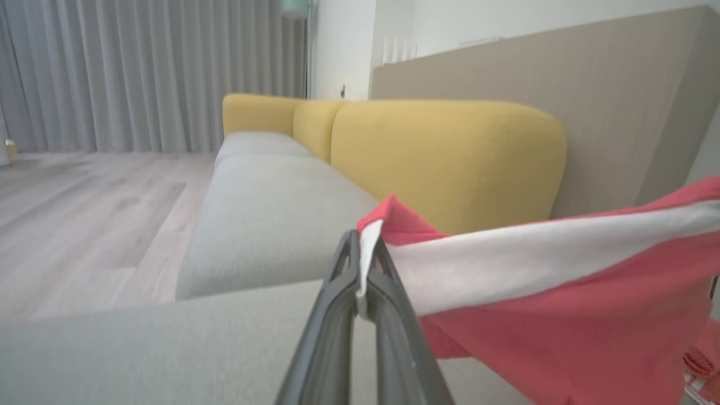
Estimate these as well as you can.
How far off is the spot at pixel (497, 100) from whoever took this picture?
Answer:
0.907 meters
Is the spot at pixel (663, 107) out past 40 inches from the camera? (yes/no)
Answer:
No
